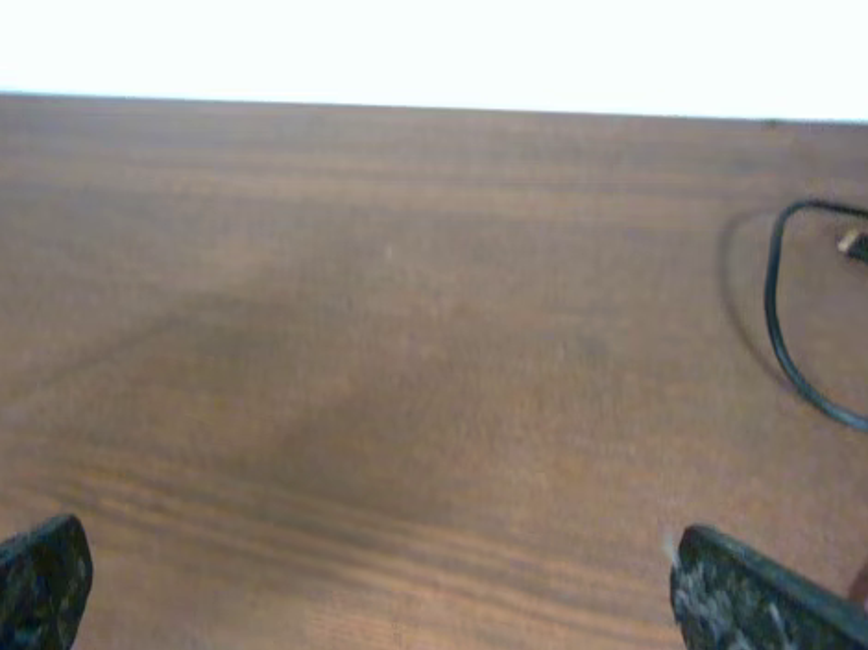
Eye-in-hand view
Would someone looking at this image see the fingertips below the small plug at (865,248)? yes
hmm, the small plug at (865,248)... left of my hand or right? right
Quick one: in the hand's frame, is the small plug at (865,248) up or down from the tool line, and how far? down: 3.8 cm
